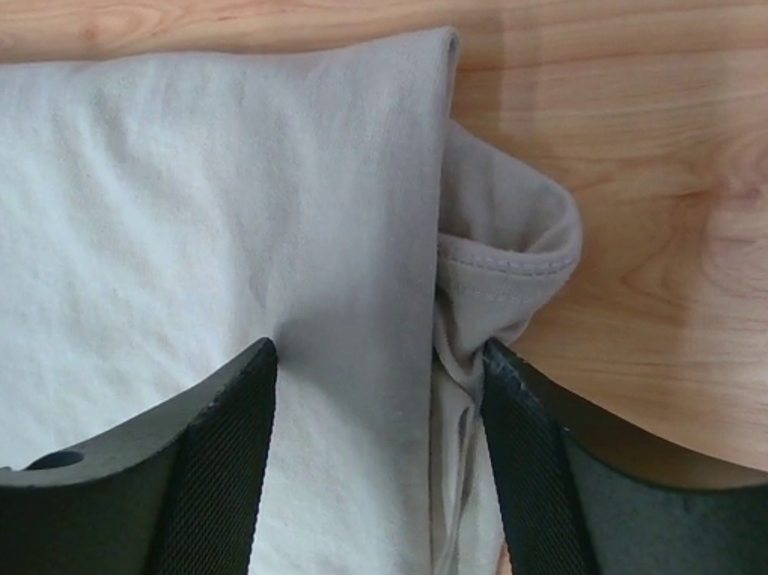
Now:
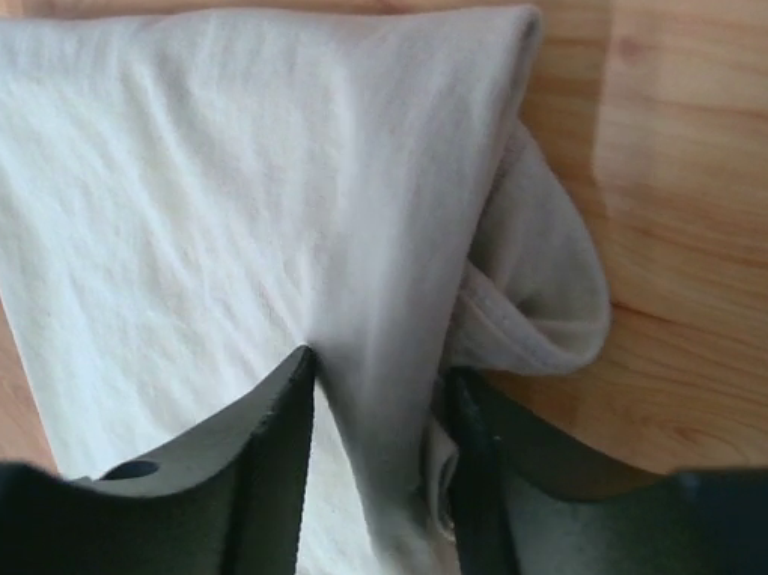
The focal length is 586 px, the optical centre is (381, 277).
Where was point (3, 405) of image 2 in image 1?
out of view
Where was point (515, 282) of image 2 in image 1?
moved
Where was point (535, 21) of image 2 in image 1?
moved
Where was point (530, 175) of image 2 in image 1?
moved
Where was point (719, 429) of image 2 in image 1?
moved
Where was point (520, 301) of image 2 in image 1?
moved
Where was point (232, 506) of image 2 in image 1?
on the gripper
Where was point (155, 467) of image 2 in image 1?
on the gripper
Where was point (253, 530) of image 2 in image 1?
on the gripper
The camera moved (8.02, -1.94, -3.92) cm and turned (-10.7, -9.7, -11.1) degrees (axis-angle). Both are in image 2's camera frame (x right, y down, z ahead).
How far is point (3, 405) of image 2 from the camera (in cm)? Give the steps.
In image 1: out of view, so can't triangulate
Depth ≈ 39.0 cm
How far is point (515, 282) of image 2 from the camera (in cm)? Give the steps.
In image 1: it moved, so can't triangulate
Depth ≈ 12.2 cm
